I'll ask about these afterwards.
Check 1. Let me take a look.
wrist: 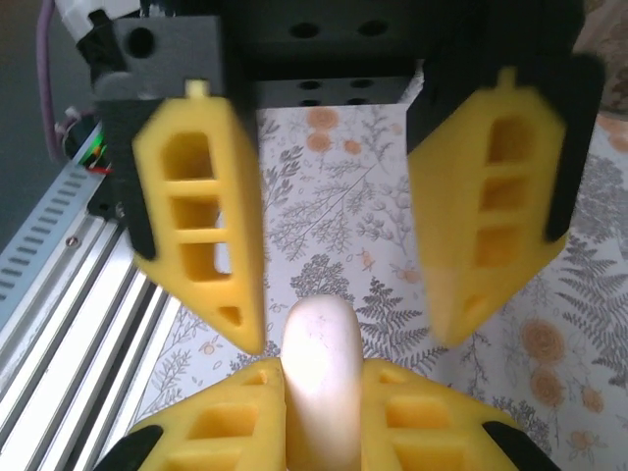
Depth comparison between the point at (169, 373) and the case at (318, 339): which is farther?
point at (169, 373)
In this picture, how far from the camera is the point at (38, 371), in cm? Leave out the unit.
28.8
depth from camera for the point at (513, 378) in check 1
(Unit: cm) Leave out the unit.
32.4
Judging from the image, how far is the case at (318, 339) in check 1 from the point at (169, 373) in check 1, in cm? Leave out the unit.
25.5
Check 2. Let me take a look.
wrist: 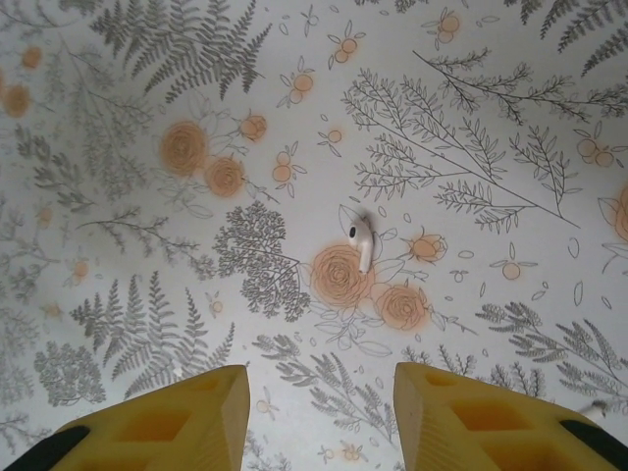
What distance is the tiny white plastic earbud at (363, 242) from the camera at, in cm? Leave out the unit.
23.6
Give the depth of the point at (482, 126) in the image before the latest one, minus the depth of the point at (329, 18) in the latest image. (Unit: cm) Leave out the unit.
-17.0
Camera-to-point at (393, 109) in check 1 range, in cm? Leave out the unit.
48.5
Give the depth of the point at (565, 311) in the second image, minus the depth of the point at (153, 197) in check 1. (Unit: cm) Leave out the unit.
12.7
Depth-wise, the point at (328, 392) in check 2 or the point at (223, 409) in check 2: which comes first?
point at (223, 409) in check 2
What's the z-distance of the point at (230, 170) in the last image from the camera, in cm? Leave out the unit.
26.6
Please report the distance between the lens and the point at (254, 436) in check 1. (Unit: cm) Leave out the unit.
6.0
